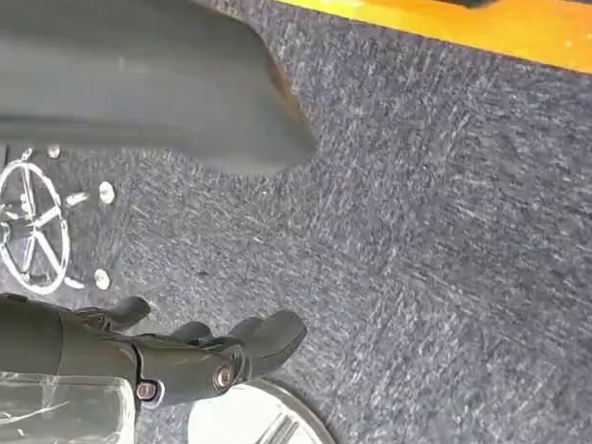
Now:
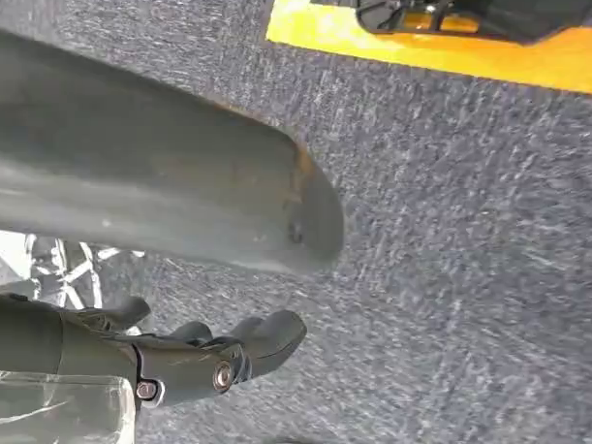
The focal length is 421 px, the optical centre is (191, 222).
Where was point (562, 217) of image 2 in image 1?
[488, 173]
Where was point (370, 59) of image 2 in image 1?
[332, 14]
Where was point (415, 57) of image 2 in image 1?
[373, 14]
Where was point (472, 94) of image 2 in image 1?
[421, 54]
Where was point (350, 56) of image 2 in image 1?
[313, 10]
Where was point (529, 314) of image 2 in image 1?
[453, 260]
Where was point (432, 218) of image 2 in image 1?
[378, 171]
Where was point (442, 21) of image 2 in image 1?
out of view
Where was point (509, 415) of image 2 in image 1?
[428, 347]
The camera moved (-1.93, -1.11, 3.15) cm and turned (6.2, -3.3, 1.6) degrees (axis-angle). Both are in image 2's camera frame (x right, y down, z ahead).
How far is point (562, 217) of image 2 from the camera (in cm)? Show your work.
Match in image 1: (488, 173)
Lens distortion: small
Without the rotation = (488, 173) rotated by (-6.2, 3.3, -1.6) degrees = (522, 209)
Disparity in x = 522 - 562 = -40 px
Pixels from centre = 522 - 191 = 331 px
Depth = (focal length * move right - pixels from centre * move ahead) / disparity = (421 * (-1.93) - 331 * 3.15) / (-40) = (-812.53 - 1042.65) / (-40) = -1855.18 / (-40) = 46.4 cm
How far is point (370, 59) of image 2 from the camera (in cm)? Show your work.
Match in image 1: (332, 14)
Lens distortion: small
Without the rotation = (332, 14) rotated by (-6.2, 3.3, -1.6) degrees = (347, 60)
Disparity in x = 347 - 370 = -23 px
Pixels from centre = 347 - 191 = 156 px
Depth = (focal length * move right - pixels from centre * move ahead) / disparity = (421 * (-1.93) - 156 * 3.15) / (-23) = (-812.53 - 491.4) / (-23) = -1303.93 / (-23) = 56.7 cm
